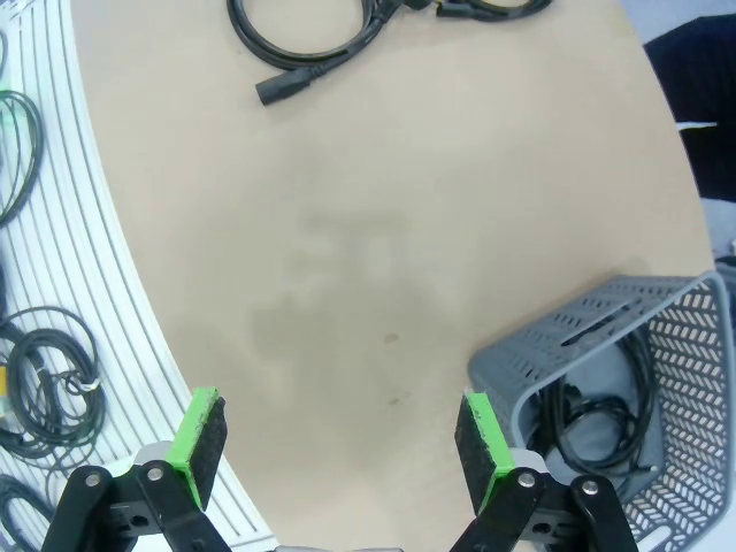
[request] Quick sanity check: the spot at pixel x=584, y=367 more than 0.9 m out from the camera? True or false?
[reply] false
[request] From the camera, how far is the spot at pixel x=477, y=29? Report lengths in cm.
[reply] 34 cm
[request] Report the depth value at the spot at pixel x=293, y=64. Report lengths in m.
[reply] 0.33 m
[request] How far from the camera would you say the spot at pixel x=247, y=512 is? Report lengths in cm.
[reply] 52 cm
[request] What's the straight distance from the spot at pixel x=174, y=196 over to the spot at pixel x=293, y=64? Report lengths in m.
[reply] 0.16 m
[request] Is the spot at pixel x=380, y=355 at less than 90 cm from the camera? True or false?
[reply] true
